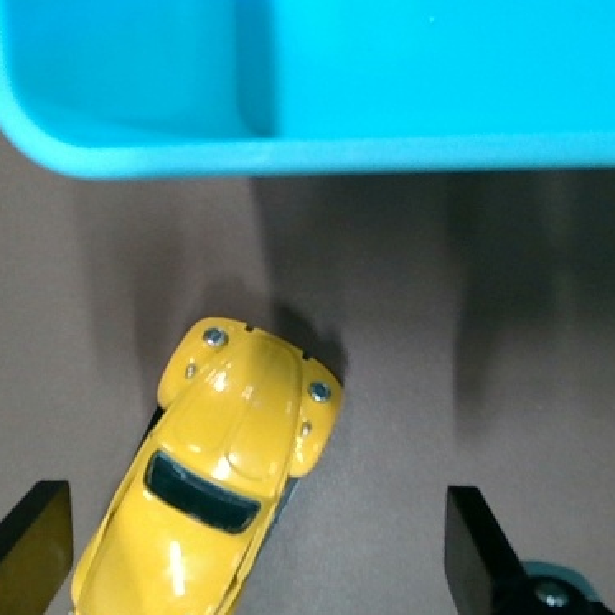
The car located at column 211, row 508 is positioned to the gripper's left.
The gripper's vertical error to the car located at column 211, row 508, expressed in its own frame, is 0.1cm down.
